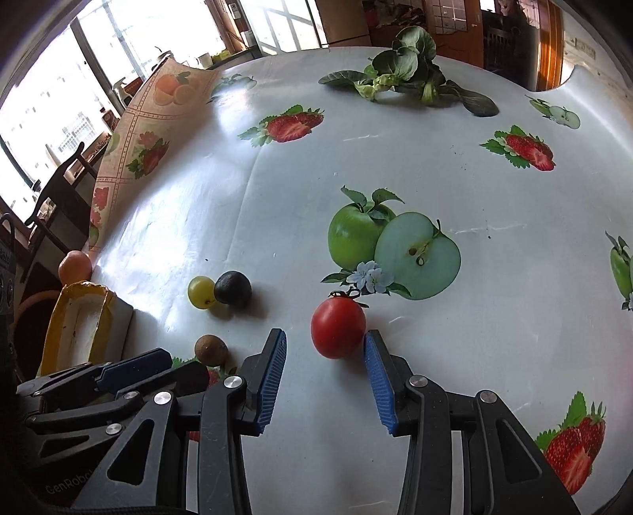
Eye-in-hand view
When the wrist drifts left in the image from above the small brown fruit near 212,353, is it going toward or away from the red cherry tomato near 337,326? Away from.
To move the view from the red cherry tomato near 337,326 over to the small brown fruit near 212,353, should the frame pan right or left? Left.
